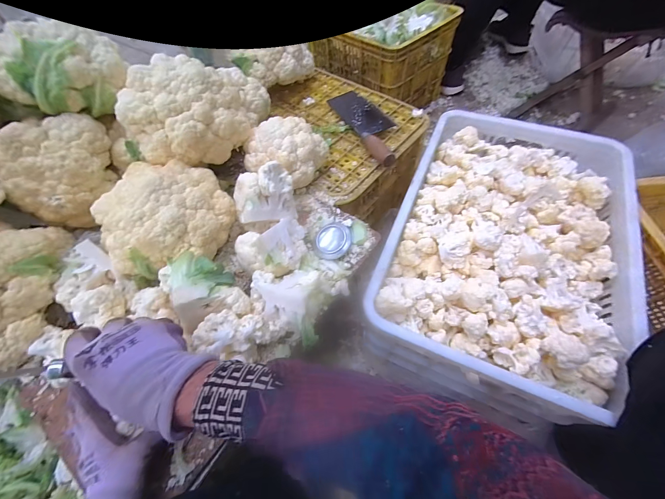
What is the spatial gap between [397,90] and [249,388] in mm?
1010

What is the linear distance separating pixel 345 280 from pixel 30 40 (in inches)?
21.48

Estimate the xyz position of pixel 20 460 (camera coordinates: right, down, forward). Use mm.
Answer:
(-498, 337, 450)

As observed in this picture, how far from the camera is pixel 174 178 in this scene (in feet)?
1.337

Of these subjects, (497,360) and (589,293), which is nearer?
(497,360)

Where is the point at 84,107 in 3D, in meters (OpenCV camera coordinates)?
(-0.387, -0.222, 0.441)

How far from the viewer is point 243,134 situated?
1.583ft

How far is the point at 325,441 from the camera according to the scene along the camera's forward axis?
7.88 inches

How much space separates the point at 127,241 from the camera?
0.377 meters

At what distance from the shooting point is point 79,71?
0.411 m

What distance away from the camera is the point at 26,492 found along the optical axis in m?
0.424

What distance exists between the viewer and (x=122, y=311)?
1.286 ft

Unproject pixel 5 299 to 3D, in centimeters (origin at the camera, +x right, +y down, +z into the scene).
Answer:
(-41.9, 6.4, 36.1)

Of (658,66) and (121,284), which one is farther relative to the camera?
(658,66)

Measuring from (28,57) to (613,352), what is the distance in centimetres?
86.8

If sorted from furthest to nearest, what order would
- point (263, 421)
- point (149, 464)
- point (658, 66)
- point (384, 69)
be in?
point (658, 66) > point (384, 69) > point (149, 464) > point (263, 421)

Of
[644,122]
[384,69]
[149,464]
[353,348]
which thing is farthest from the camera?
[644,122]

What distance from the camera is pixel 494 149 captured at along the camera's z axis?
60.6 cm

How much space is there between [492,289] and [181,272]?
428mm

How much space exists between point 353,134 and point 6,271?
23.68 inches

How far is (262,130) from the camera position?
481 mm

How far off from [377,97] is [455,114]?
19.0 centimetres

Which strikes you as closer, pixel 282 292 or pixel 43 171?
pixel 282 292
